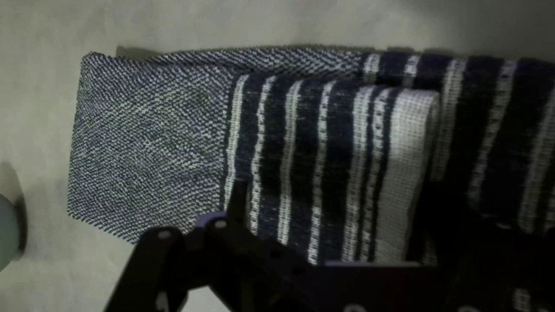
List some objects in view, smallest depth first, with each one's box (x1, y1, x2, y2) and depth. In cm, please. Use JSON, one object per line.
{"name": "striped woven towel", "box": [69, 48, 555, 262], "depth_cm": 15.4}
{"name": "striped woven towel", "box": [69, 54, 439, 263], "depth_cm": 16.7}

